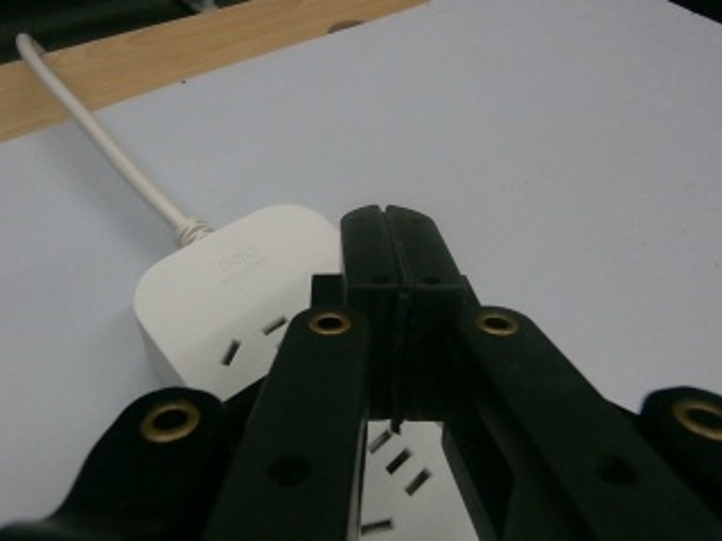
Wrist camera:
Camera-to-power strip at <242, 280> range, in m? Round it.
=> 0.14
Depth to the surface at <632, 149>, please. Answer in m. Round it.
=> 0.28
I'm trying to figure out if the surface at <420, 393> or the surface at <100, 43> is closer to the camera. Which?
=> surface at <420, 393>
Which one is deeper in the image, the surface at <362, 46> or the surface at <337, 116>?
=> surface at <362, 46>
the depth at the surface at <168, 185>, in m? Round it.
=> 0.21
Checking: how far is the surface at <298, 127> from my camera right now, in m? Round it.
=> 0.24
